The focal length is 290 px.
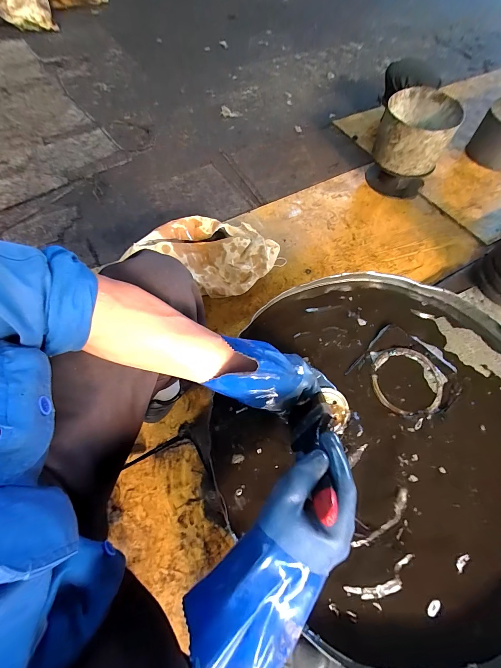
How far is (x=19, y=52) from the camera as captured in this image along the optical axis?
1.51m

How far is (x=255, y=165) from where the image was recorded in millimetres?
1362

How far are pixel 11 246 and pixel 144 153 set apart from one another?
1.38 metres

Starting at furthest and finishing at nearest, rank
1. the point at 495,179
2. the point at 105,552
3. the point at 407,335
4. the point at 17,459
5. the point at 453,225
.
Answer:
the point at 495,179
the point at 453,225
the point at 407,335
the point at 105,552
the point at 17,459

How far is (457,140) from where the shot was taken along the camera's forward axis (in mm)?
1597

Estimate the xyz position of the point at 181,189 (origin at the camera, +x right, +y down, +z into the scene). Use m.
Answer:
(-0.298, -0.631, 1.276)

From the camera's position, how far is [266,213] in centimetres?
124.2

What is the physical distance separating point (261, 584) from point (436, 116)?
1732mm

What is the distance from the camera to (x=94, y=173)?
49.40 inches

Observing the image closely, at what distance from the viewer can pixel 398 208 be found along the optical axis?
1296 millimetres

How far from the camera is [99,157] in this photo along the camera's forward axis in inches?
51.82

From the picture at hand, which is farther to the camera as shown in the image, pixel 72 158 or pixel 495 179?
pixel 495 179

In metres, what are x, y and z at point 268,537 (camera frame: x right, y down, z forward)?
(0.017, 0.188, 0.272)

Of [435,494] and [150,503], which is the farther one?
[150,503]

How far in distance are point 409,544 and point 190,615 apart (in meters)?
0.30

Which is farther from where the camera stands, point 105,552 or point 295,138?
point 295,138

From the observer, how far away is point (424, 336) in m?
0.55

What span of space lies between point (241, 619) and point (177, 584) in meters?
0.59

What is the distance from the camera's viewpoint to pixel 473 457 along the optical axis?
0.45 m

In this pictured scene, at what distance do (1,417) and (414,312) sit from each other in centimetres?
63.0

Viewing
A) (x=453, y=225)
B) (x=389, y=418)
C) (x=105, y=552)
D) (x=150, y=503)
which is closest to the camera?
(x=105, y=552)

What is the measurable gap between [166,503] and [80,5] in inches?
101.32

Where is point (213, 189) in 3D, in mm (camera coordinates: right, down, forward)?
(-162, -637, 1289)
